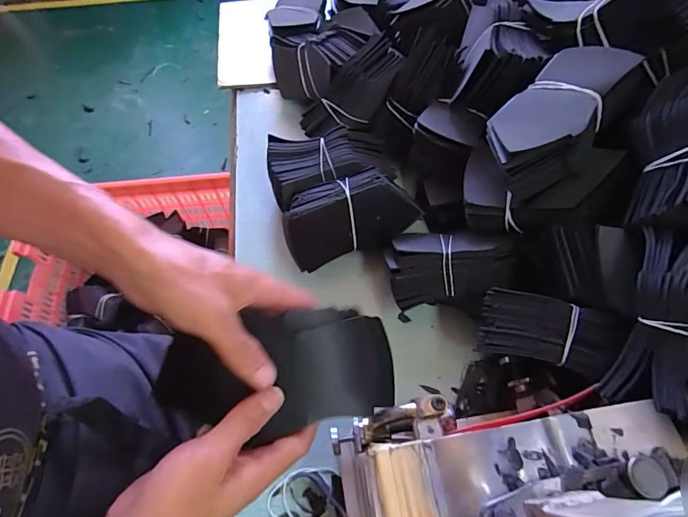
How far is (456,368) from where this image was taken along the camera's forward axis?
464 millimetres

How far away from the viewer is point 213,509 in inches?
10.05

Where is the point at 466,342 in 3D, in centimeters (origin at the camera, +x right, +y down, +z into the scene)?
(13.6, 9.4, 47.5)

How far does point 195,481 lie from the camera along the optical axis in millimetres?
254

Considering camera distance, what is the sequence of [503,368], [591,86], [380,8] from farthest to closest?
[380,8] → [503,368] → [591,86]

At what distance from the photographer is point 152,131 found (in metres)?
1.776

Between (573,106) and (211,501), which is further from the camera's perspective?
(573,106)

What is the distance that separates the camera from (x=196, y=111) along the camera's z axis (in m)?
1.788

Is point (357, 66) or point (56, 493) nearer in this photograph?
point (56, 493)

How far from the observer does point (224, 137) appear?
1740 mm

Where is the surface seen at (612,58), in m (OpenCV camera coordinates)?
(0.232, -0.173, 0.369)

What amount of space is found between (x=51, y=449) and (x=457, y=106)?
48.8 cm

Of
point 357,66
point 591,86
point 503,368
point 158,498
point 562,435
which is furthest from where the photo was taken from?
point 357,66

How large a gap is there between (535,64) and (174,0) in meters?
2.275

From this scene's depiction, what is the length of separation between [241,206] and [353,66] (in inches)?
8.95

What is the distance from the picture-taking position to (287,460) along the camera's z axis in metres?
0.300

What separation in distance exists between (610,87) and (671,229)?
0.133 meters

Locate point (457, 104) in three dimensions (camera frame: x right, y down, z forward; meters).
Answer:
(0.125, -0.170, 0.470)

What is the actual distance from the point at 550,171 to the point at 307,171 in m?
0.256

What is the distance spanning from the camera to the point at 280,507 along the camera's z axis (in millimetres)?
400

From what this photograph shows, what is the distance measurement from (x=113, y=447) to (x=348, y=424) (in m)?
0.209

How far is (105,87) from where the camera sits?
1.910 m

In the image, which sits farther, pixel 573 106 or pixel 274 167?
pixel 274 167
